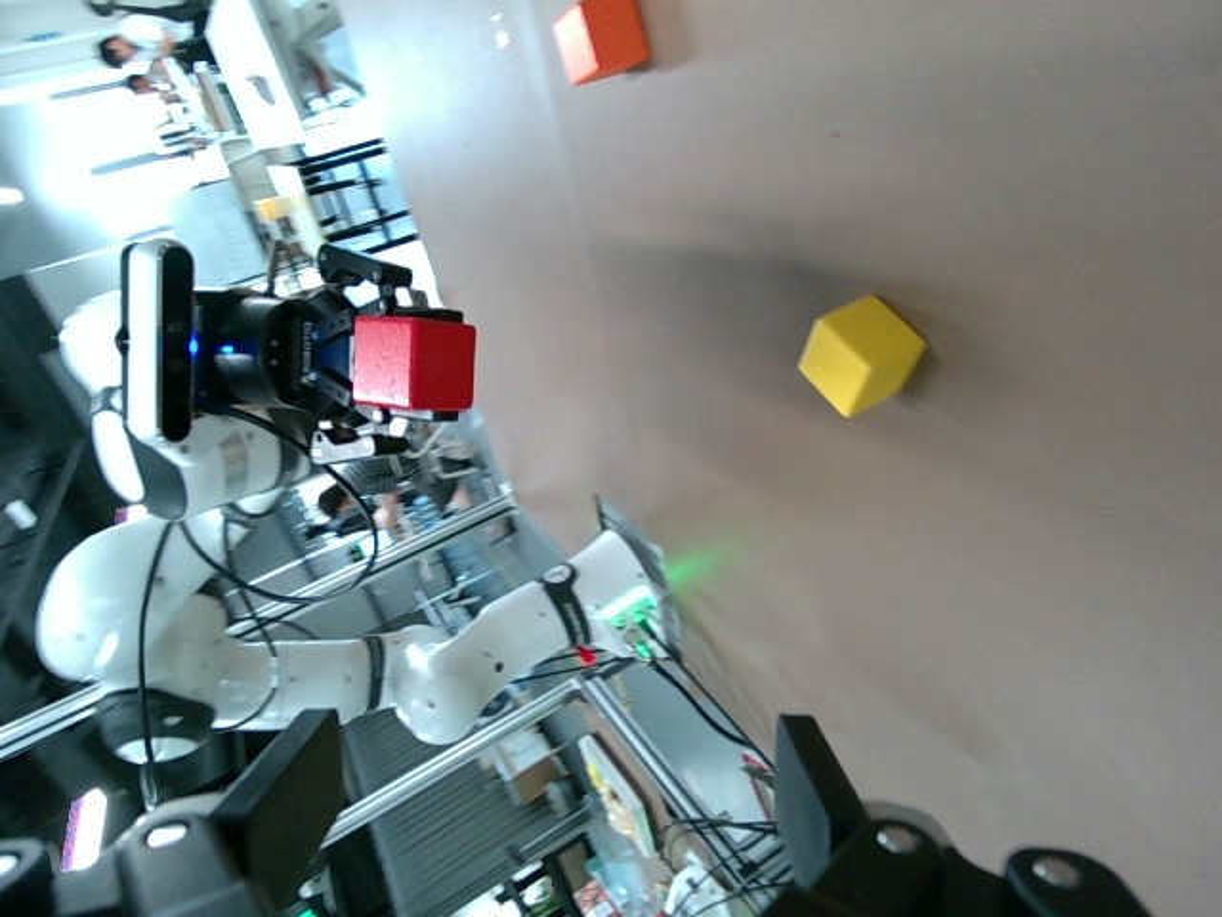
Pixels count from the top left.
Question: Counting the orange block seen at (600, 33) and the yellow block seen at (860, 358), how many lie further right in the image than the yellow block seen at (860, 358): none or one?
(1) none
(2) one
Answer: 1

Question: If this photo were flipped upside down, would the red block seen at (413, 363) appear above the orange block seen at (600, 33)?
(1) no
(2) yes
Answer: 2

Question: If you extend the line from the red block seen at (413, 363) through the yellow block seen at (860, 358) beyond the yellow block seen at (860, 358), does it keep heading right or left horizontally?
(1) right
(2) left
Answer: 1

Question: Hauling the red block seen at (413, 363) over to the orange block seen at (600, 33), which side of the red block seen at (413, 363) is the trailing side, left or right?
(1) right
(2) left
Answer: 2

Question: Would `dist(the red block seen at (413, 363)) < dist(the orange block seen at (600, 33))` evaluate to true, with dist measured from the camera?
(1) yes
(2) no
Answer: 1

